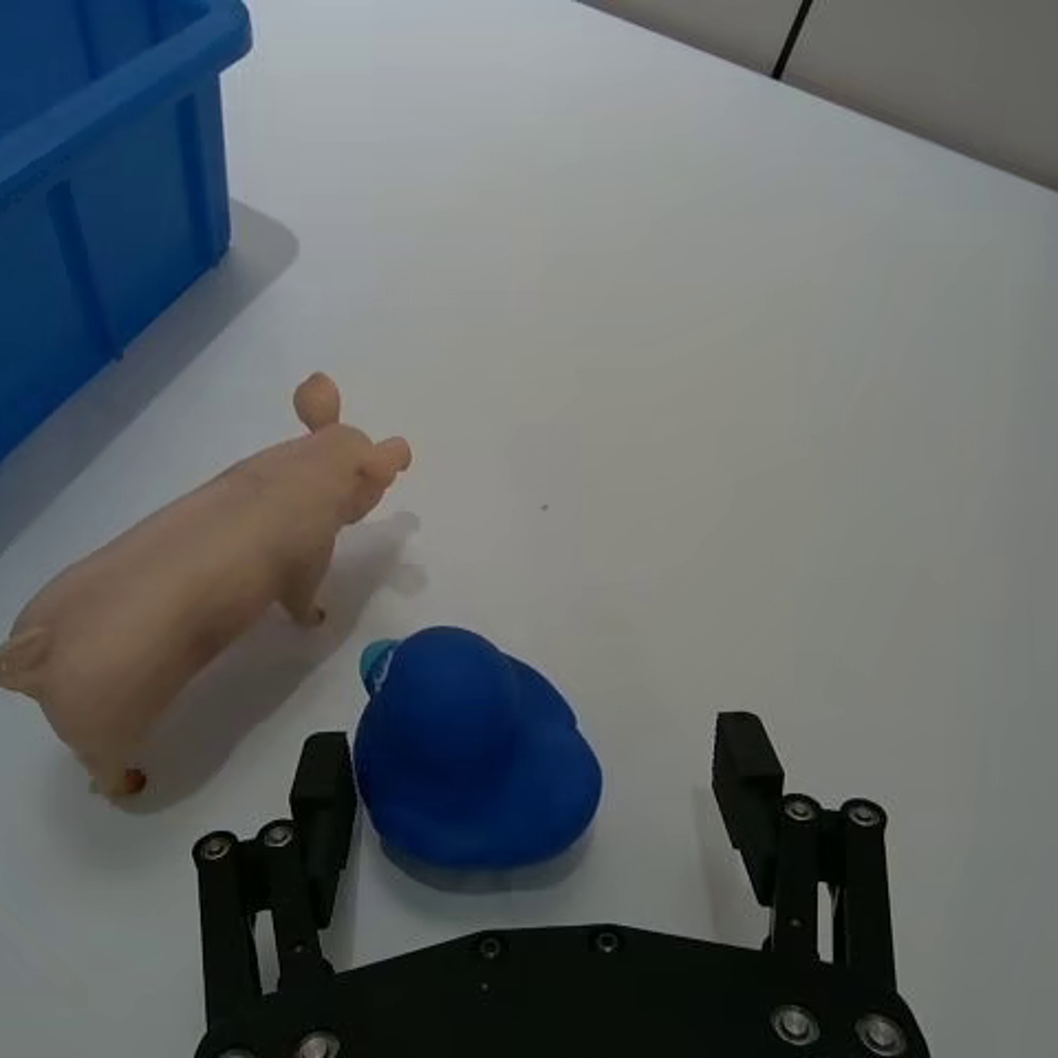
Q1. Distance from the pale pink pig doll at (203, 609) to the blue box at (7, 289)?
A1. 3.7 inches

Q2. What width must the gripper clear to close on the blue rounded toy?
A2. 1.9 inches

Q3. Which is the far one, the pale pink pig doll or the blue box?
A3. the blue box

